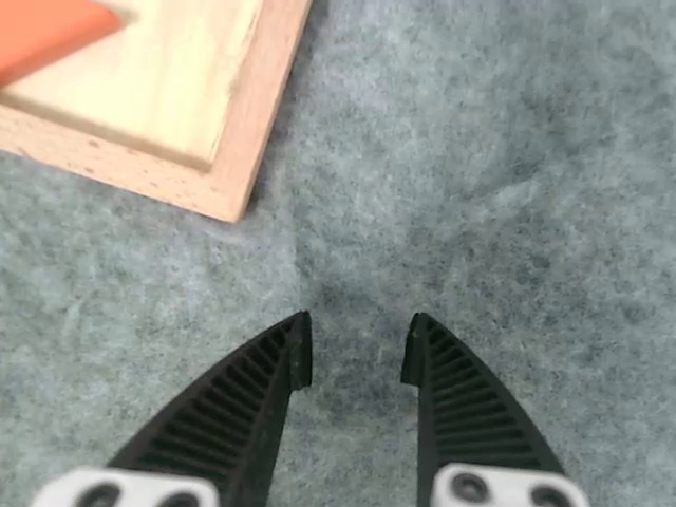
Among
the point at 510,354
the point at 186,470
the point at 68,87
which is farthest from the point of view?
the point at 510,354

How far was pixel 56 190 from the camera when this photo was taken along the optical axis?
4.47 inches

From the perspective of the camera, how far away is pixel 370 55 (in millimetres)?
122

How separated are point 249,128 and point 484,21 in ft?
0.220

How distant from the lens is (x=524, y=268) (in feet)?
0.425

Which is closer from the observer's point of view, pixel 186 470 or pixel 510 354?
pixel 186 470

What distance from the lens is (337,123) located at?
122 millimetres

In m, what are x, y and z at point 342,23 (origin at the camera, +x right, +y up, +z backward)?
(0.002, 0.057, -0.121)

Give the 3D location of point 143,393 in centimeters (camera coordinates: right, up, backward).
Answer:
(-4.7, -3.6, -11.9)

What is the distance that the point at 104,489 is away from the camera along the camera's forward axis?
0.222ft

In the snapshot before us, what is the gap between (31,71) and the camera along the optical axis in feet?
0.350

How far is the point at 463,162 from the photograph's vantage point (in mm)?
126

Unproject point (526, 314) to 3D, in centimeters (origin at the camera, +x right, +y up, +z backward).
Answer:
(5.2, -1.8, -13.1)

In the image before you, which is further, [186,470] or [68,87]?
[68,87]

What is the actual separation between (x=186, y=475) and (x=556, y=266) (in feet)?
0.344

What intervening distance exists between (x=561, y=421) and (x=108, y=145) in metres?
0.136

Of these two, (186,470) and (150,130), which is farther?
(150,130)

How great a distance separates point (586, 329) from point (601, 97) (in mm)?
63

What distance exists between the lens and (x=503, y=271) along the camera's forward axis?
129 millimetres

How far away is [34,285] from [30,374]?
0.021 m

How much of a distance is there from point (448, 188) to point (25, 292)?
10.7 cm

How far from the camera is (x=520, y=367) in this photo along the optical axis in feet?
0.433

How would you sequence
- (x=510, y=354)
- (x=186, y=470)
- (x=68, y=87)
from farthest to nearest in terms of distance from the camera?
1. (x=510, y=354)
2. (x=68, y=87)
3. (x=186, y=470)
